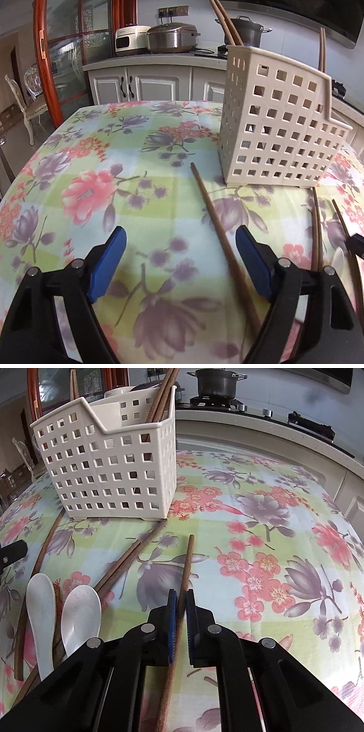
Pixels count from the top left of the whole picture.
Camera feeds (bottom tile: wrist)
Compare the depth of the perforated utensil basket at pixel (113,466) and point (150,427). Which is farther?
perforated utensil basket at pixel (113,466)
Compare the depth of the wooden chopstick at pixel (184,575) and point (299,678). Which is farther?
wooden chopstick at pixel (184,575)
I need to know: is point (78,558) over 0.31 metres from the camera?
No.
